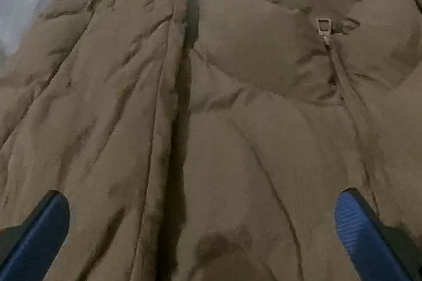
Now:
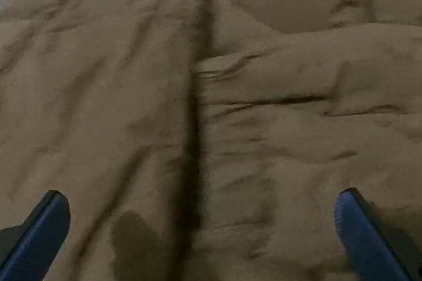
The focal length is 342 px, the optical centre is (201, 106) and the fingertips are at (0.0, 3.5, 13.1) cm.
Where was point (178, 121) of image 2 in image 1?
[156, 181]
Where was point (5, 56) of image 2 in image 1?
[6, 122]
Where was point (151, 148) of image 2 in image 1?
[131, 206]
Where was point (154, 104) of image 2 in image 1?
[135, 166]
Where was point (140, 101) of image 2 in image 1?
[122, 165]
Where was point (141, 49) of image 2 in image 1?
[124, 116]
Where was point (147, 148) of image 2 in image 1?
[128, 207]
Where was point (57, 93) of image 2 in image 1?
[52, 158]
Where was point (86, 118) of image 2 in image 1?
[77, 181]
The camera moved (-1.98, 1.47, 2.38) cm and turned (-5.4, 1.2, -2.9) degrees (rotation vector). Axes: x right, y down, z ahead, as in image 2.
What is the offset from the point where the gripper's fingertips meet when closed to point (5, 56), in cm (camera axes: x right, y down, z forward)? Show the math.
Match in image 1: (6, 122)
Lens distortion: too large to triangulate
Depth ≈ 16.8 cm
Right of the camera ≈ -11.0 cm
Down from the camera ≈ -2.8 cm
From the fingertips = (right, down, depth) - fingertips = (-11.0, -2.8, 16.8) - (0.0, 3.5, 13.1) = (-11.0, -6.3, 3.7) cm
Between the fingers? no
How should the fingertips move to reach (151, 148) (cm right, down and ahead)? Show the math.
Match in image 1: (131, 206)
Lens distortion: too large to triangulate
Depth ≈ 15.0 cm
Right of the camera = (x - centre x) · depth / focal length = (151 - 201) · 15.0 / 342 = -2.2 cm
Down from the camera = (y - centre y) · depth / focal length = (148 - 106) · 15.0 / 342 = 1.8 cm
From the fingertips = (right, down, depth) - fingertips = (-2.2, 1.8, 15.0) - (0.0, 3.5, 13.1) = (-2.2, -1.7, 1.9) cm
Between the fingers? no
